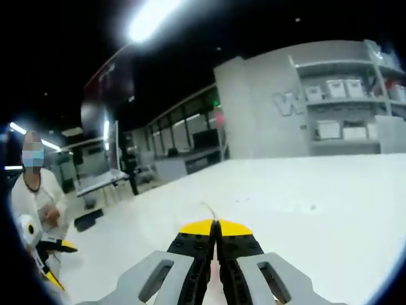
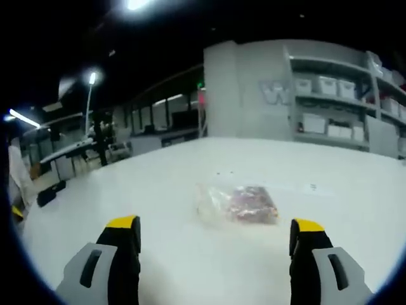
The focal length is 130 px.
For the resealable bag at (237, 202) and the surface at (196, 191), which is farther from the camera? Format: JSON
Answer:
{"result": "surface at (196, 191)"}
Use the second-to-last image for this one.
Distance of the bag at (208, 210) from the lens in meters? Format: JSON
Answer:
{"result_m": 0.39}
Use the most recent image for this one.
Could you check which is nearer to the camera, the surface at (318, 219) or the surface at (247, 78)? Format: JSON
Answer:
{"result": "surface at (318, 219)"}
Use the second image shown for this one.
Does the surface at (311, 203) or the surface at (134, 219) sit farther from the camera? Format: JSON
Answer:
{"result": "surface at (311, 203)"}
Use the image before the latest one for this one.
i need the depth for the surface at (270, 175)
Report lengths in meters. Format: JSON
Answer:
{"result_m": 0.58}
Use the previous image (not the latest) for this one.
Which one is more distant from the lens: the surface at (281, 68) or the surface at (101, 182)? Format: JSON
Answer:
{"result": "surface at (281, 68)"}
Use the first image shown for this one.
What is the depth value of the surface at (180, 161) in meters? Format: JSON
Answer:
{"result_m": 2.25}
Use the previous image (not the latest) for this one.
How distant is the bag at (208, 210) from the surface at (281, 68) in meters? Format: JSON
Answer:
{"result_m": 2.84}
